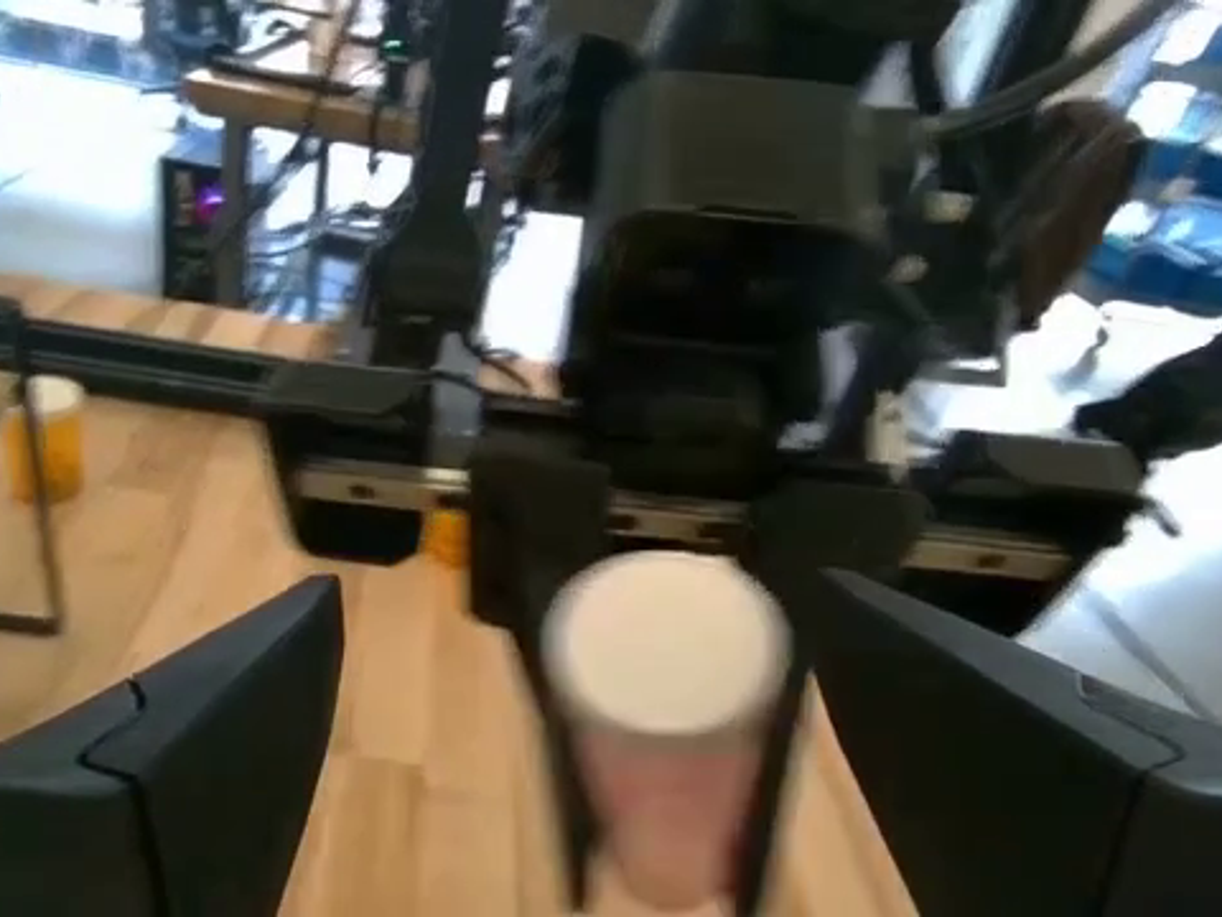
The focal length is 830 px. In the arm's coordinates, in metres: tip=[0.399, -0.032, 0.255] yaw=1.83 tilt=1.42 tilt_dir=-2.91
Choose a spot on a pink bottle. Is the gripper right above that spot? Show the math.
Pink bottle: pixel (663, 638)
Spot straight below the gripper: (576, 610)
Gap right in the image ≈ 0.009 m
Gap up in the image ≈ -0.011 m
Image right, in the arm's axes = (cos(yaw), sin(yaw)) = (cos(1.83), sin(1.83)) = (-0.256, 0.967)
Image up, in the arm's axes = (-sin(yaw), cos(yaw)) = (-0.967, -0.256)
Move = gap right * image right + gap up * image up = 0.009 * (-0.256, 0.967) + (-0.011) * (-0.967, -0.256) = (0.008, 0.012) m
Target = tip + move = (0.399, -0.032) + (0.008, 0.012) = (0.407, -0.020) m
Length of the move = sqrt(0.008^2 + 0.012^2) = 0.014 m
Lined up (within 0.02 m)? 0.014 < 0.02, so yes
